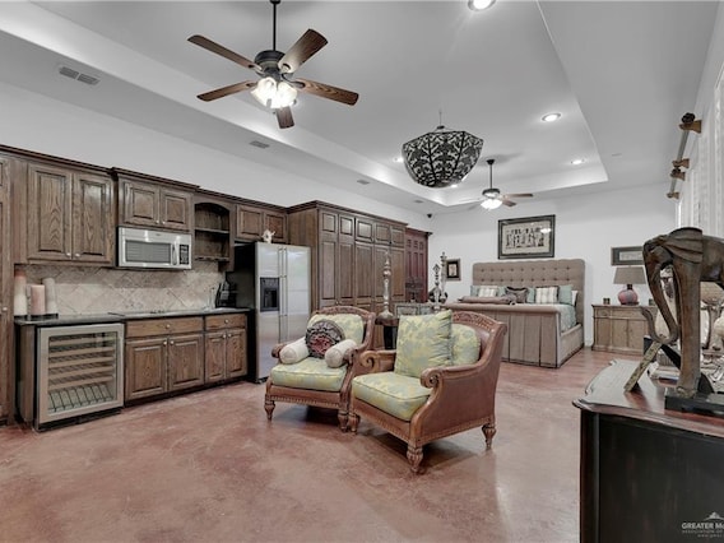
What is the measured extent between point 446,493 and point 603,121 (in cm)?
388

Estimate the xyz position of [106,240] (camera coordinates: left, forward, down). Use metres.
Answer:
(2.50, 3.75, -0.31)

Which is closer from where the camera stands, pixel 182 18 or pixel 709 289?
pixel 709 289

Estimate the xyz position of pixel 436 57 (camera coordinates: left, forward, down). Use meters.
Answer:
(-0.66, 3.53, -1.90)

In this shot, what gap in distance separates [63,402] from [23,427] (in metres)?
0.31

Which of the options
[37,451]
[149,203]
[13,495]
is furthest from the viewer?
[149,203]

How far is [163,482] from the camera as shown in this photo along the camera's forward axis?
2.33m

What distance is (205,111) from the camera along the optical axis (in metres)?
3.94

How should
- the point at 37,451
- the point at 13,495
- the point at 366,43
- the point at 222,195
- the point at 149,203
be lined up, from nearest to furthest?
1. the point at 13,495
2. the point at 37,451
3. the point at 366,43
4. the point at 149,203
5. the point at 222,195

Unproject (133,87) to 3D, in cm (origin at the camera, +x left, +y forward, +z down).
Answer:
(203, 341, -163)

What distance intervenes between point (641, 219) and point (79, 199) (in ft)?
26.8

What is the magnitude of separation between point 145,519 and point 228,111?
146 inches

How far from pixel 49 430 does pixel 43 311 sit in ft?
3.42

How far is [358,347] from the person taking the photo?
11.3ft

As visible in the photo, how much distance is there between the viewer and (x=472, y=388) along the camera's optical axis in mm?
2767

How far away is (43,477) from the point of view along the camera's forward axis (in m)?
2.36

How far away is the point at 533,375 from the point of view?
510 centimetres

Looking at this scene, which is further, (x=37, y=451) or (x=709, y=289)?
(x=37, y=451)

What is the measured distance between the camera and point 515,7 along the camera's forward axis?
291 centimetres

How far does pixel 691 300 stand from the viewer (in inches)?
47.5

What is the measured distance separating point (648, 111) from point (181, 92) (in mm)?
4485

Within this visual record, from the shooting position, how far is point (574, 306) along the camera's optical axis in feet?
23.2

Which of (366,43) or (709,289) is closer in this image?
(709,289)
